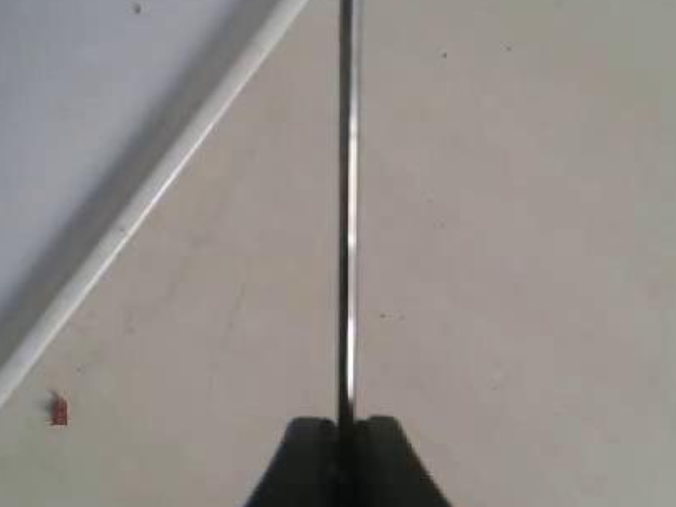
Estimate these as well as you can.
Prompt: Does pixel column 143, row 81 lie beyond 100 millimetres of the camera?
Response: Yes.

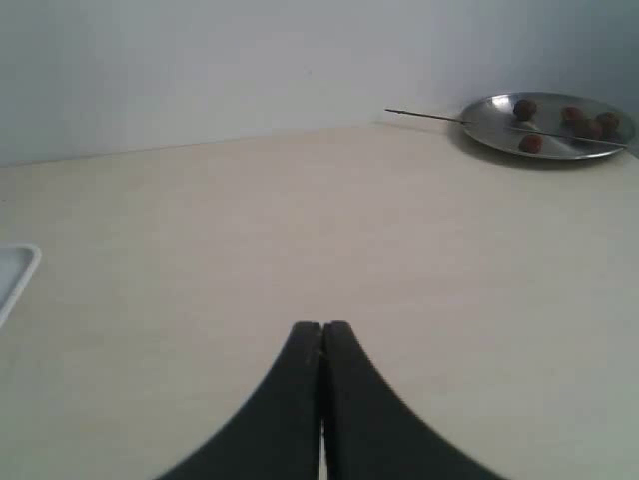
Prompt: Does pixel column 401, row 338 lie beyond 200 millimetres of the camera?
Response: Yes.

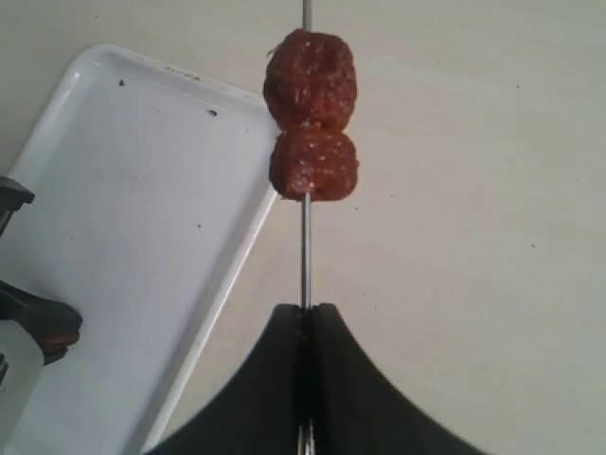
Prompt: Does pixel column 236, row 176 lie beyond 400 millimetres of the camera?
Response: No.

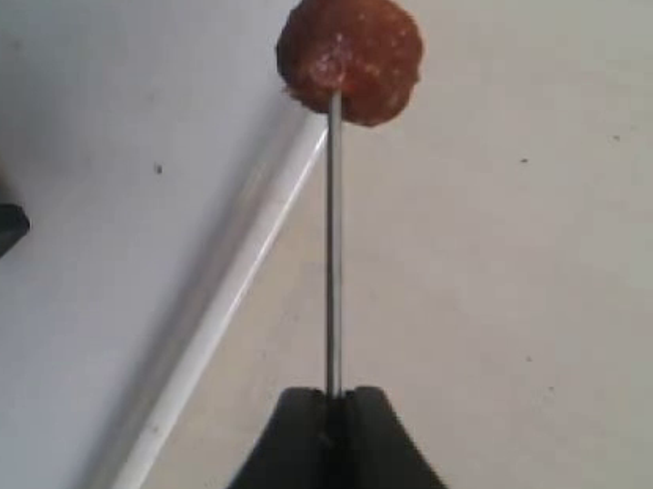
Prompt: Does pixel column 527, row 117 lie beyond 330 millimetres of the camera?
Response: No.

